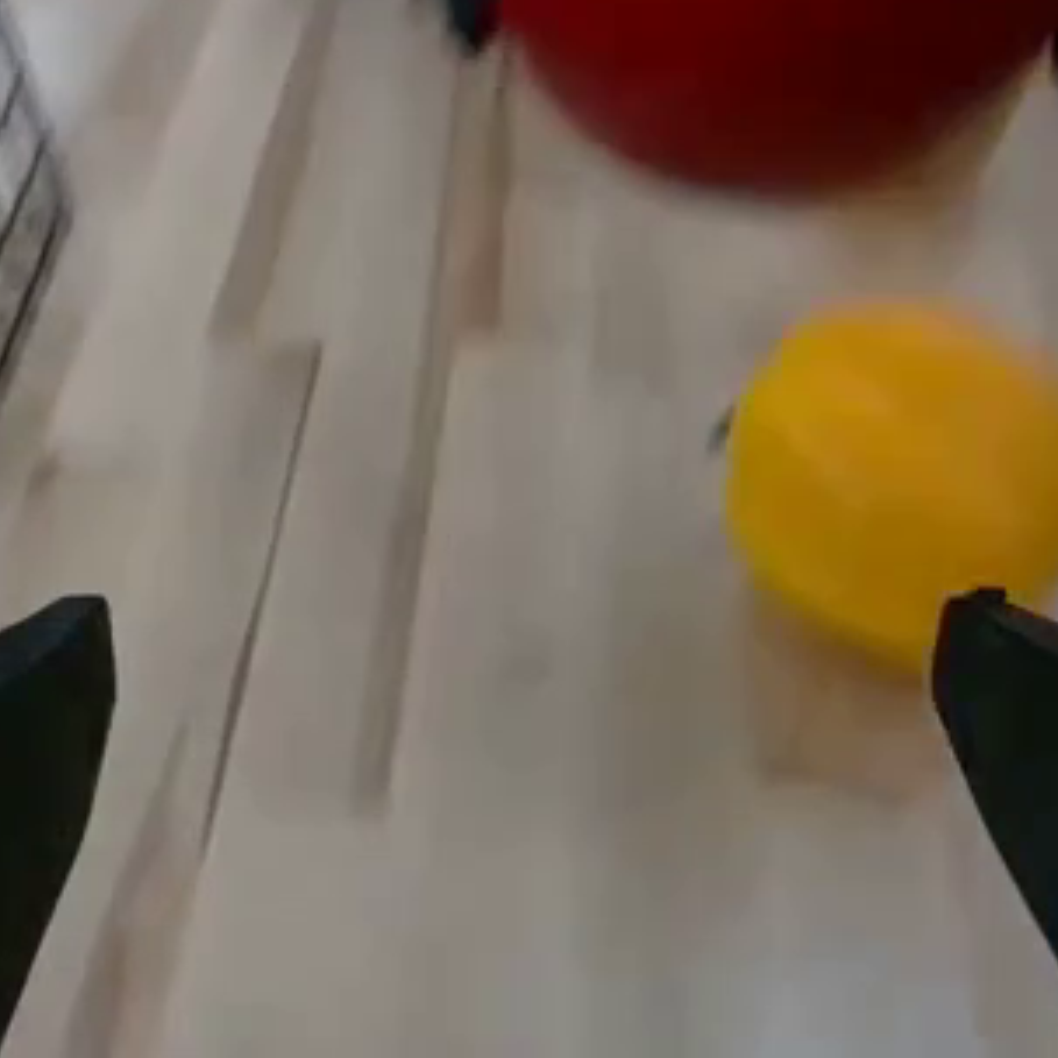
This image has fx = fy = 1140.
The yellow lemon width?
A) 2.1 inches B) 3.0 inches
=> B
camera to the yellow lemon distance pls
A) 4.7 inches B) 9.4 inches C) 2.3 inches D) 19.0 inches
=> B
